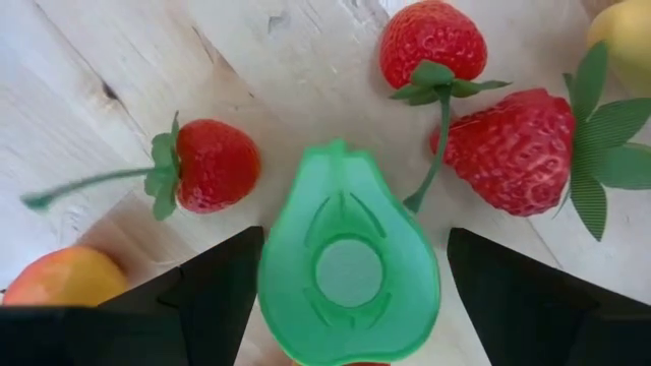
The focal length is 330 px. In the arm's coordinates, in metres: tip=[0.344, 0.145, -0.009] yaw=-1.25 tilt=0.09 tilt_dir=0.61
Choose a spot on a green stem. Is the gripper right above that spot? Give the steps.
Green stem: at (37, 201)
Where the gripper would land: (358, 241)
Gap right in the image ≈ -0.106 m
Gap up in the image ≈ 0.013 m
Image right, in the arm's axes = (cos(yaw), sin(yaw)) = (cos(-1.25), sin(-1.25)) = (0.315, -0.949)
Image up, in the arm's axes = (-sin(yaw), cos(yaw)) = (0.949, 0.315)
Move = gap right · image right + gap up · image up = -0.106 · (0.315, -0.949) + 0.013 · (0.949, 0.315) = (-0.021, 0.105) m
Target = tip + move = (0.344, 0.145) + (-0.021, 0.105) = (0.323, 0.250) m
Length of the move = √((-0.021)² + 0.105²) = 0.107 m
Lined up (within 0.02 m)? 0.107 ≥ 0.02, so no
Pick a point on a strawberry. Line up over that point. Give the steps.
Strawberry: at (510, 142)
Where the gripper would land: (358, 241)
Gap right in the image ≈ 0.033 m
Gap up in the image ≈ 0.036 m
Image right, in the arm's axes = (cos(yaw), sin(yaw)) = (cos(-1.25), sin(-1.25)) = (0.315, -0.949)
Image up, in the arm's axes = (-sin(yaw), cos(yaw)) = (0.949, 0.315)
Move = gap right · image right + gap up · image up = 0.033 · (0.315, -0.949) + 0.036 · (0.949, 0.315) = (0.045, -0.020) m
Target = tip + move = (0.344, 0.145) + (0.045, -0.020) = (0.389, 0.125) m
Length of the move = √(0.045² + (-0.020)²) = 0.049 m
Lined up already (within 0.02 m)? 0.049 ≥ 0.02, so no
